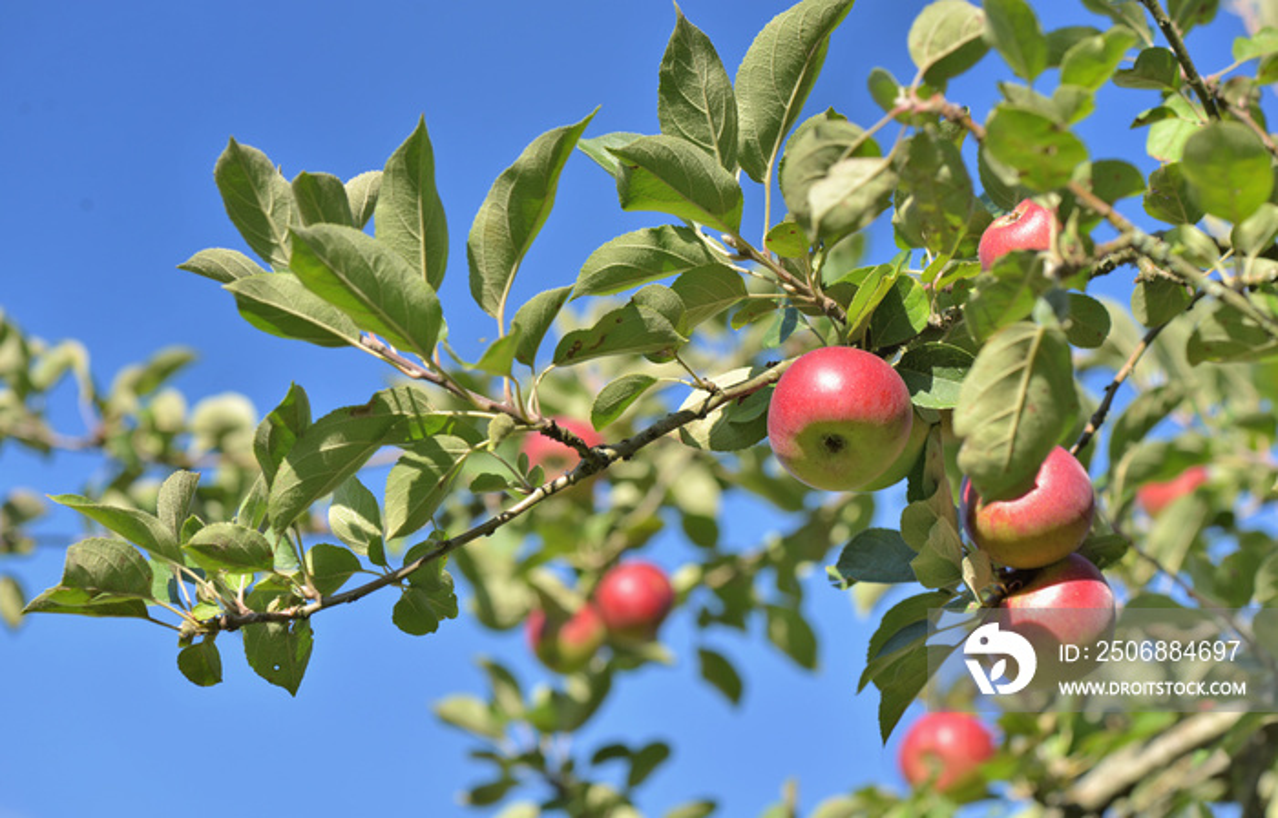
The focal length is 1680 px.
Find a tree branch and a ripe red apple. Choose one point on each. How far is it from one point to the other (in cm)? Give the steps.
Tree branch: at (519, 510), depth ≈ 74.6 cm
Ripe red apple: at (838, 419), depth ≈ 72.1 cm
Offset across the image ≈ 14.5 cm
Depth offset = 74.6 − 72.1 = 2.5 cm
Straight-line distance = √(offset across the image² + depth offset²) = √(14.5² + 2.5²) = 14.7 cm
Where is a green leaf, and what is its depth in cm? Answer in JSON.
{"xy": [515, 214], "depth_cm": 74.3}
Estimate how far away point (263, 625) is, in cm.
77.9
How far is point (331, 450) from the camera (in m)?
0.724
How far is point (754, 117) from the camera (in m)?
0.773
